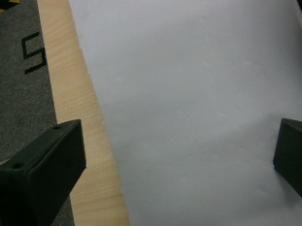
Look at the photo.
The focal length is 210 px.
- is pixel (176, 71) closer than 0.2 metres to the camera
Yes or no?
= Yes
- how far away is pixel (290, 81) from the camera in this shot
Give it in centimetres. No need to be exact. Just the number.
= 10
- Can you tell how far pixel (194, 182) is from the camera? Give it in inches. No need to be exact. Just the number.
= 4
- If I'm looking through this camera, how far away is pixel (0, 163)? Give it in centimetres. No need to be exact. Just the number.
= 91
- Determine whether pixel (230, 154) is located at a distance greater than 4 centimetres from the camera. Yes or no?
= Yes
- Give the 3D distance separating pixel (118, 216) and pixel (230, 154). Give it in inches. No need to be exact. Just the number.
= 3
